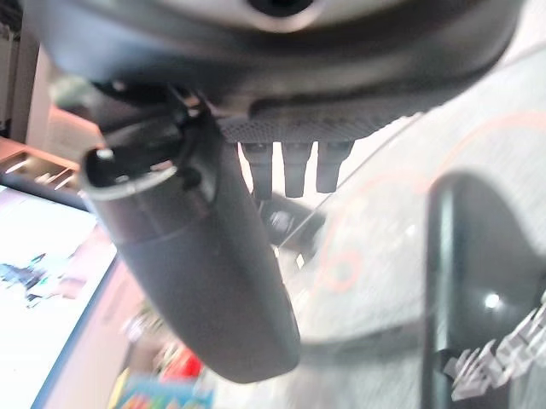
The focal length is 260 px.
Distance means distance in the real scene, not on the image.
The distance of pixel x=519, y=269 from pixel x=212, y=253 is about 0.23 meters.
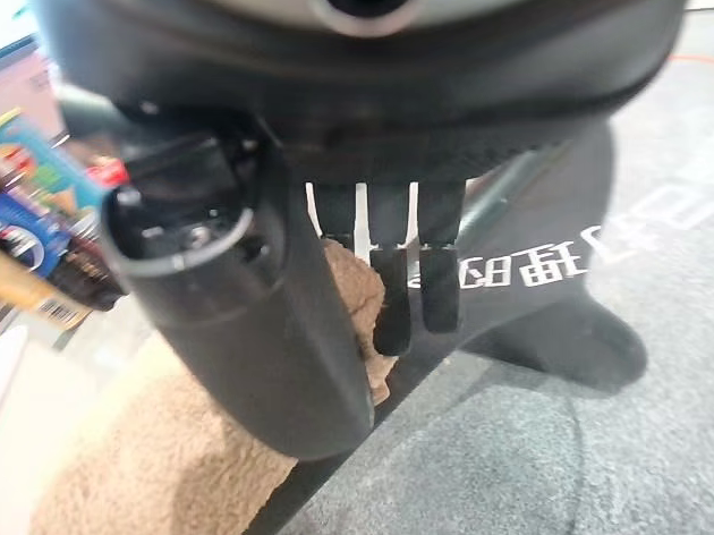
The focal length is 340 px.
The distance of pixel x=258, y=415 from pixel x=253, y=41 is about 0.06 meters.
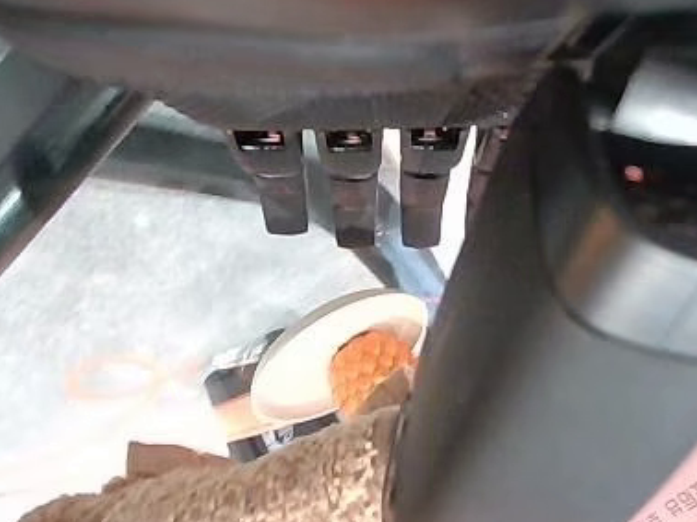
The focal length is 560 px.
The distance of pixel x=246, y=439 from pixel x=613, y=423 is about 0.56 meters.
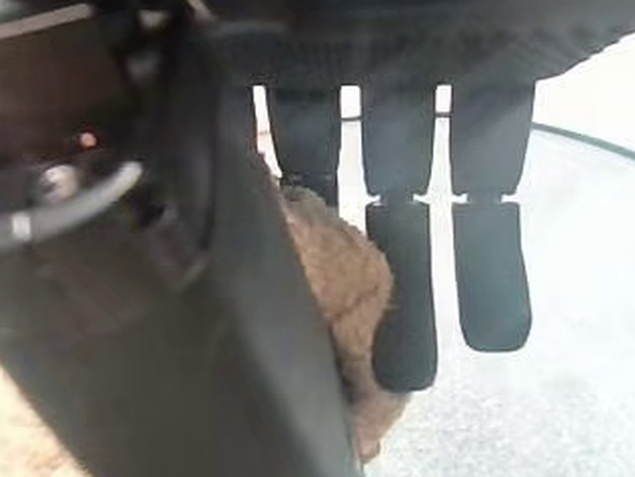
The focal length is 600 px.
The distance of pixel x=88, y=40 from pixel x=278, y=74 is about 0.03 meters.
